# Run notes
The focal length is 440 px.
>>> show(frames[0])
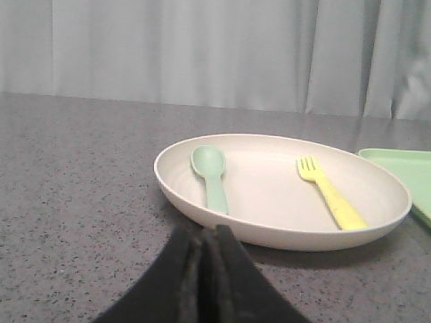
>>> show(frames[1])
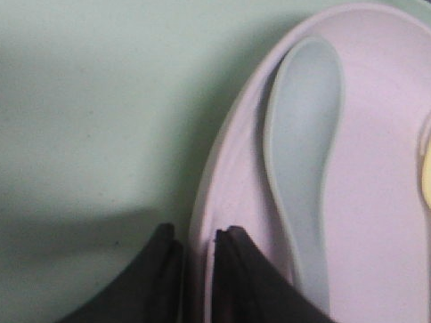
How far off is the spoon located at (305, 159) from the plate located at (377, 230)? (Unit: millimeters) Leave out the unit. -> 61
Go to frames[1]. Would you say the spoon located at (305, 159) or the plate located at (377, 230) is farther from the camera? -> plate
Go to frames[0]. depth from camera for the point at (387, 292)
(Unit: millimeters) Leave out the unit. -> 289
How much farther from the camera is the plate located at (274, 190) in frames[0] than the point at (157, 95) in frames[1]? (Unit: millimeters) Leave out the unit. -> 285
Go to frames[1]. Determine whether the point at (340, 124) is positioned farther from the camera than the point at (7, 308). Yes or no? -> yes
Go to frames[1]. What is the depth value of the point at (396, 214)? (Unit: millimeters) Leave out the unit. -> 210
